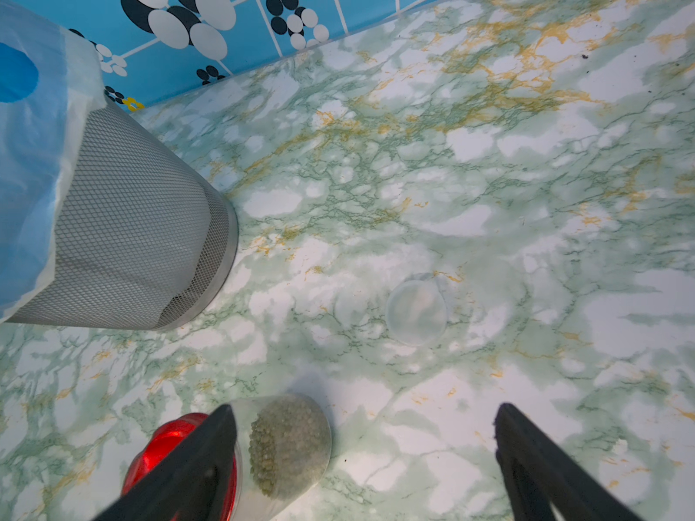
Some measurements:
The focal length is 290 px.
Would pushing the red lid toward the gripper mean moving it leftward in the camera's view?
No
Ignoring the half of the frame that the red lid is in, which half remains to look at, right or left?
Right
